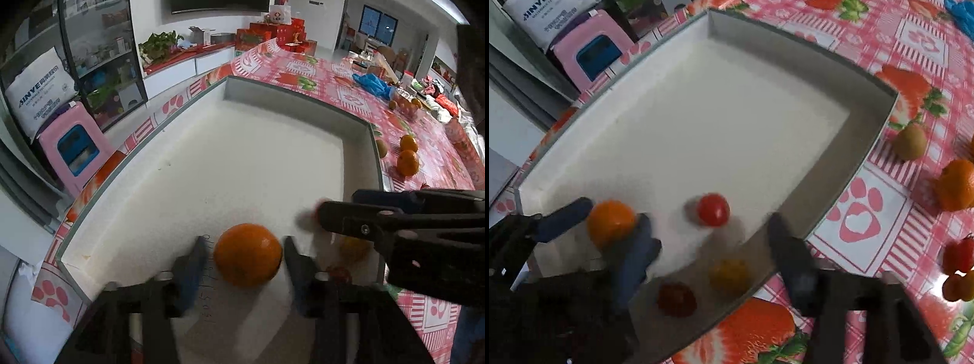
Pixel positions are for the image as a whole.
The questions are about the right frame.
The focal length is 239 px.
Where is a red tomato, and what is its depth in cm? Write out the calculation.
Pixel: (713, 209)
Endpoints: (695, 210), (729, 210)
Span in the image = 729 - 695 = 34 px
Real span ≈ 2.2 cm
Distance from the camera = focal length · real span / span in the image = 239 · 2.2 / 34 = 15.5 cm
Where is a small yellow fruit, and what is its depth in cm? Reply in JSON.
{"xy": [729, 275], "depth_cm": 12.2}
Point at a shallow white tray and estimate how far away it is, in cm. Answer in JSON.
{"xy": [794, 41], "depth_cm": 17.6}
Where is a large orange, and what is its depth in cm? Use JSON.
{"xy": [610, 222], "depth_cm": 13.8}
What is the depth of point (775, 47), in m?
0.197
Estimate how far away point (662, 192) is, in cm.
17.8
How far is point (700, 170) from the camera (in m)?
0.178
